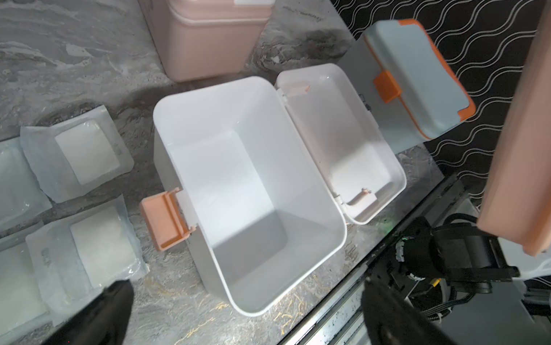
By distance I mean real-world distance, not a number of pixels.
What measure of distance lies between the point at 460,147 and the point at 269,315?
0.59 m

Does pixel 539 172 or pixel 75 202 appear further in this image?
pixel 75 202

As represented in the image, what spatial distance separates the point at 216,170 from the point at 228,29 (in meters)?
0.19

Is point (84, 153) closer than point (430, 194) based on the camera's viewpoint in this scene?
Yes

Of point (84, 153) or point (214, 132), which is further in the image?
point (214, 132)

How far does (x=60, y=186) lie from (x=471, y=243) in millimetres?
550

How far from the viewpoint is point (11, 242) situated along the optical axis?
0.778 ft

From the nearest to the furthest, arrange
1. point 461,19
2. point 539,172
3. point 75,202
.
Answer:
point 539,172, point 75,202, point 461,19

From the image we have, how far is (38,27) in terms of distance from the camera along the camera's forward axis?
1.017ft

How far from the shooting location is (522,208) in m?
0.17

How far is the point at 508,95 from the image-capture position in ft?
1.76

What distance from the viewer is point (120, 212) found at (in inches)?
11.47

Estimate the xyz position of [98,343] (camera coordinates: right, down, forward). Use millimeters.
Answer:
(-57, 51, 74)

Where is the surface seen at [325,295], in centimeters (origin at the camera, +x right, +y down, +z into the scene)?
(7.4, 17.7, 40.0)

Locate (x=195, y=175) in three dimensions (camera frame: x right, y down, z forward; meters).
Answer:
(-0.123, 0.003, 0.357)

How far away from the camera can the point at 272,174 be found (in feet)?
1.23

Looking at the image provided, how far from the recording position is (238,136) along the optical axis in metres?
0.41

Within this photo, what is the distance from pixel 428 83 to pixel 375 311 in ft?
1.44

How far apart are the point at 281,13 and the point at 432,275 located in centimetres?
58.2

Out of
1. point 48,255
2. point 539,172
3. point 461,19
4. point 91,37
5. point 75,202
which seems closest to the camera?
point 539,172

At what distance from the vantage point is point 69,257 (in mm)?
259

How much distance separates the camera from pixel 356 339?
0.40 m

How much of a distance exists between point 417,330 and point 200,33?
0.34 m
